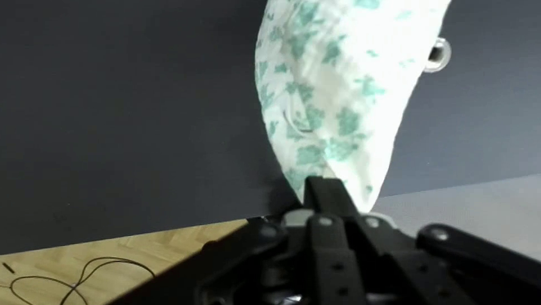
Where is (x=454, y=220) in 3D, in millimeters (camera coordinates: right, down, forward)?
(316, 118, 727)

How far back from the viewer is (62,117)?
449mm

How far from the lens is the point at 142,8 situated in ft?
1.246

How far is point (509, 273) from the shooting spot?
10.6 cm

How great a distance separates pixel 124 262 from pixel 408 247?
1.905 m

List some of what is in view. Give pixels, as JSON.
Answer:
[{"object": "towel", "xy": [339, 79]}]

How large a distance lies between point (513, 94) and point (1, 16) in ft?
1.701

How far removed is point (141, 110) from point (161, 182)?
10.7 centimetres

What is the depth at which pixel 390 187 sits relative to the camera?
1.735ft

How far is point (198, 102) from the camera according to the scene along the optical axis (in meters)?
0.443

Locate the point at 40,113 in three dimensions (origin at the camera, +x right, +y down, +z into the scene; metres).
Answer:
(-0.254, -0.043, 0.445)

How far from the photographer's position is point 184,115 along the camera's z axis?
452 mm

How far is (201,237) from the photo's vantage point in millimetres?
1735

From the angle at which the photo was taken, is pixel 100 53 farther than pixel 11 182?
No

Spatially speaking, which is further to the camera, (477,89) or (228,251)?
(477,89)

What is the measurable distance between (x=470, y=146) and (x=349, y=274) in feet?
1.484

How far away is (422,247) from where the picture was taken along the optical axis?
0.398ft

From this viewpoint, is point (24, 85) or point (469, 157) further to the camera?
point (469, 157)
